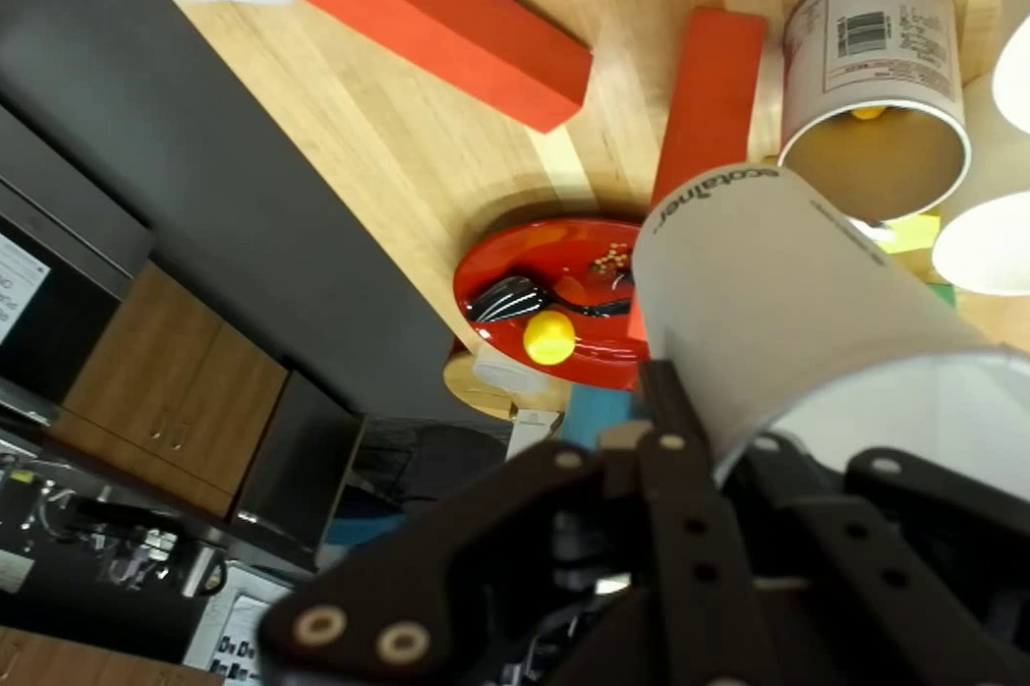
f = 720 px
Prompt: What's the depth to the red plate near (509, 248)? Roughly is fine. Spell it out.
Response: Twenty-one inches

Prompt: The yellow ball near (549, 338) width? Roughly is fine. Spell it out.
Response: Two inches

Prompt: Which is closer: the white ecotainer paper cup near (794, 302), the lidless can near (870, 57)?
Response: The white ecotainer paper cup

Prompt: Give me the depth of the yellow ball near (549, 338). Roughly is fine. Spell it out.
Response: Twenty-four inches

